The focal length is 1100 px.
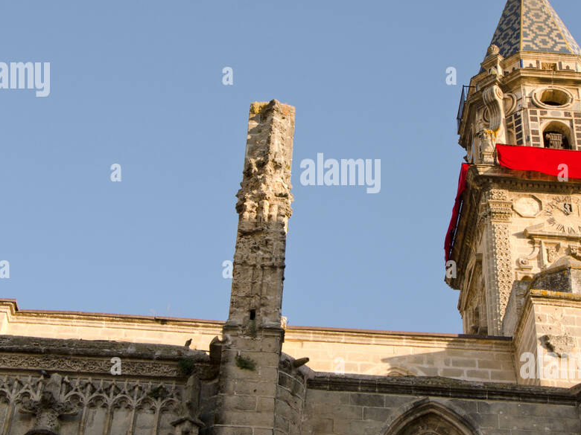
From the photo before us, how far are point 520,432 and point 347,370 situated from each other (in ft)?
30.0

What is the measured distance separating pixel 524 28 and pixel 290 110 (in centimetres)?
2417

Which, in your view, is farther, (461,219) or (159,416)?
(461,219)

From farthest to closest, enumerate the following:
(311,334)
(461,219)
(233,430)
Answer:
(461,219) > (311,334) > (233,430)

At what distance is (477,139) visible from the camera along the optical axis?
1325 inches

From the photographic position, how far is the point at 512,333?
23.4 meters

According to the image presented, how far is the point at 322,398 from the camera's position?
43.7 feet

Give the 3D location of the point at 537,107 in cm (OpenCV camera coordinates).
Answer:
(763, -341, 3382)

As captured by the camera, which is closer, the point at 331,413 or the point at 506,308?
the point at 331,413

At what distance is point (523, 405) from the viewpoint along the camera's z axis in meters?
13.5

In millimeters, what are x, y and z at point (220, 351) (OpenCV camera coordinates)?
(-804, 1536, 12718)

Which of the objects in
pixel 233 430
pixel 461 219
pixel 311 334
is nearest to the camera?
pixel 233 430

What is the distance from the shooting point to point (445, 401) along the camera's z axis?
528 inches

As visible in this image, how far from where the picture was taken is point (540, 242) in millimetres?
29173

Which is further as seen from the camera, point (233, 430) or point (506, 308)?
point (506, 308)

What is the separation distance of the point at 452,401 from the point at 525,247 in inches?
647

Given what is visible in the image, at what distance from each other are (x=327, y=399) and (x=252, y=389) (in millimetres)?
1461

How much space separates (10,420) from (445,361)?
1191 cm

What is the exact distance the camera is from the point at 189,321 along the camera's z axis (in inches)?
903

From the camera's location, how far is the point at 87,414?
1257cm

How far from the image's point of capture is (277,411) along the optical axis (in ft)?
40.7

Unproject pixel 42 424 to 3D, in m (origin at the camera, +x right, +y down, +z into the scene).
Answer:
(-2.71, 2.26, 12.21)

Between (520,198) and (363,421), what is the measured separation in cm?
1831
